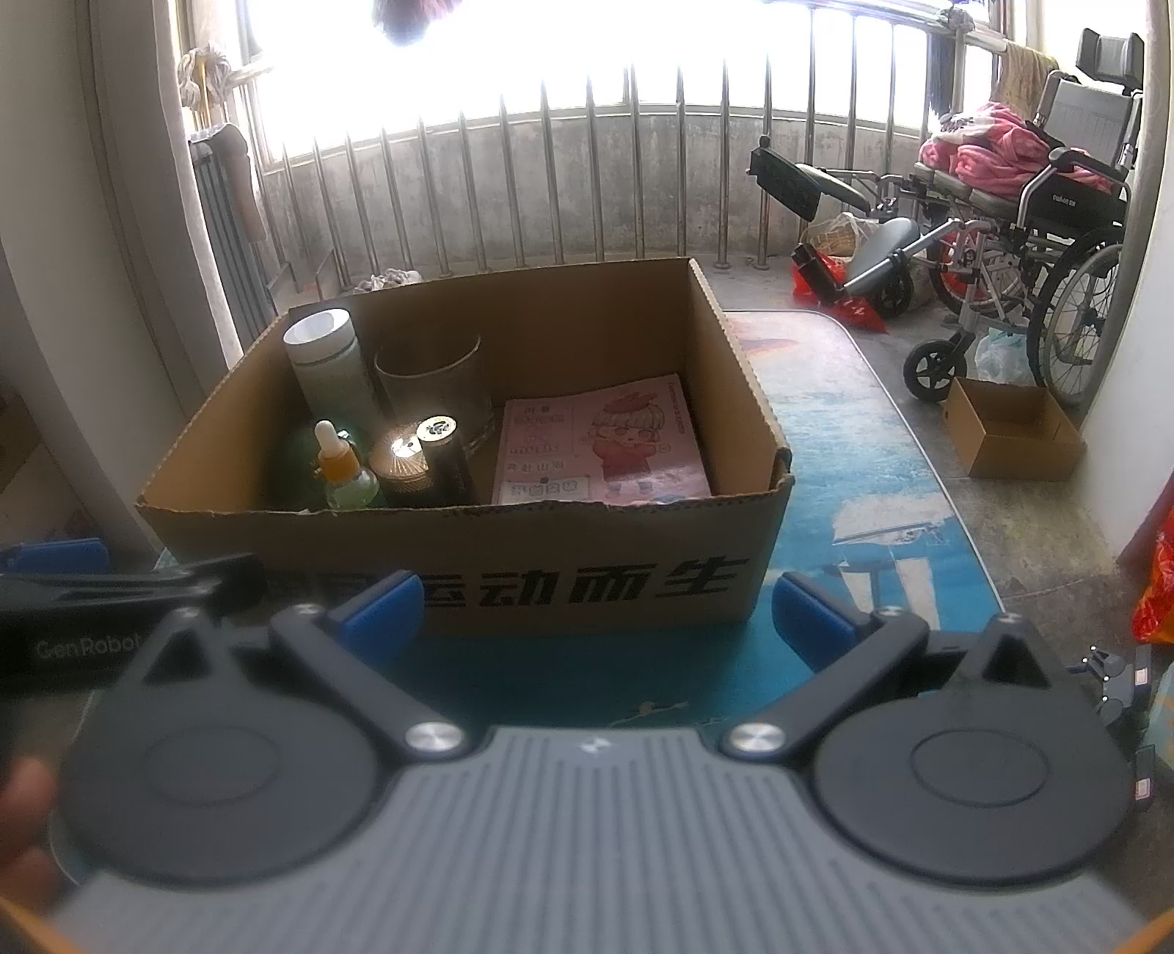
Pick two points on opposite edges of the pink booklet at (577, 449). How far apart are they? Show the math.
True size ≈ 13.1 cm
Edges: (497, 458), (695, 436)
Apparent size = sqrt((695 - 497)^2 + (458 - 436)^2) = 199 px
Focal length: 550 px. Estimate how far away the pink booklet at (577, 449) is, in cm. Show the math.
Distance = focal length * true size / apparent size = 550 * 13.1 / 199 = 36.2 cm
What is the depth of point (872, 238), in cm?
109.0
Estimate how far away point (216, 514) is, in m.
0.20
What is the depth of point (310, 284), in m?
1.97
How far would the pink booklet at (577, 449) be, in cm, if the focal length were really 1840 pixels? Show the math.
Distance = focal length * true size / apparent size = 1840 * 13.1 / 199 = 121.1 cm
